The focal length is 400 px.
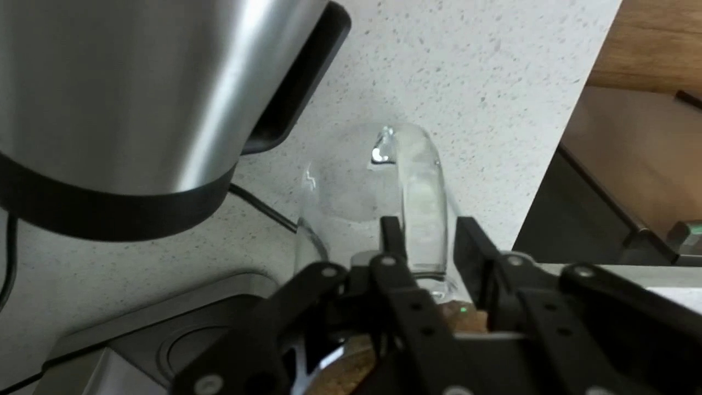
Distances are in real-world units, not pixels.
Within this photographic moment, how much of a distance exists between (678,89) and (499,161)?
1.23m

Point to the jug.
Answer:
[351,192]

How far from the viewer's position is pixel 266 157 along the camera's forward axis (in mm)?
323

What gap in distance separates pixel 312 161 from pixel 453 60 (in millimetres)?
132

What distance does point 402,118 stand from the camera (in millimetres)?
312

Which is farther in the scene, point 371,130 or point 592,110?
point 592,110

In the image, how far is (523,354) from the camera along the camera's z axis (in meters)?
0.09

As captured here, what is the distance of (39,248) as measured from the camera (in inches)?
14.03

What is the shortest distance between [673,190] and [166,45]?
2.531 ft

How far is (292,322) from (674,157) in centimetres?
94.3

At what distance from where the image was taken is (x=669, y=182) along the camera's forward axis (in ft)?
2.21

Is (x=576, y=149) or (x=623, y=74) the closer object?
(x=576, y=149)

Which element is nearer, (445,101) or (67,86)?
(67,86)

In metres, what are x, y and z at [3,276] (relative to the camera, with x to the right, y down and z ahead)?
(-0.320, 0.071, 0.367)

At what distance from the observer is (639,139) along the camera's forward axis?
0.83 m

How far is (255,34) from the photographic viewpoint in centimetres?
16.6

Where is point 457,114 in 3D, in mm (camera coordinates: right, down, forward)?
(80, -66, 313)

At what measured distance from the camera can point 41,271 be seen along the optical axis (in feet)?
1.22
